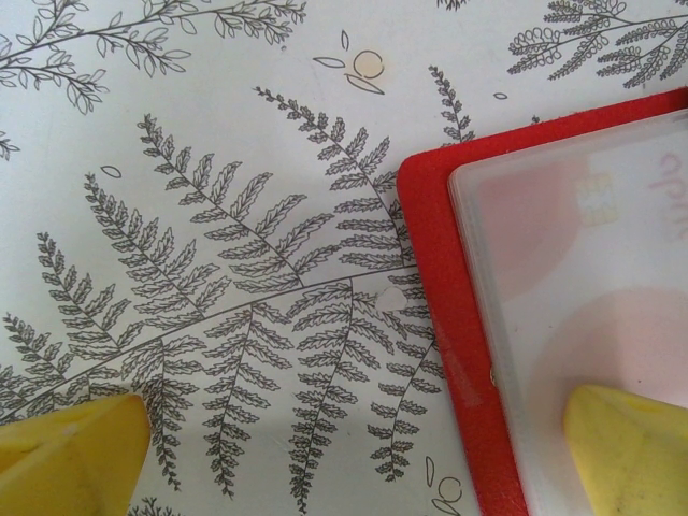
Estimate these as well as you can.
lens-to-spot at x=209, y=55 distance:
0.10 m
depth to the spot at x=449, y=237:
0.10 m
the spot at x=289, y=462 depth from viewpoint:
0.10 m
the spot at x=449, y=237 to the spot at x=18, y=196 straight line:
0.10 m
